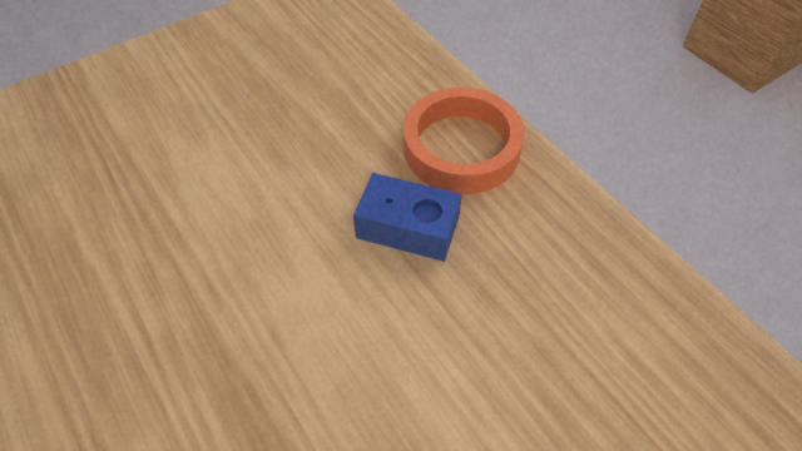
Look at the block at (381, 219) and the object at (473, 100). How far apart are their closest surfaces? 2.1 cm
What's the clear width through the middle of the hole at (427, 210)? 2.1 cm
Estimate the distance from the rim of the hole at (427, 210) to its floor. 0.8 cm
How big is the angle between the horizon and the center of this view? 55°
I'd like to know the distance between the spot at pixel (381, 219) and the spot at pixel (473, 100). 15.3 cm
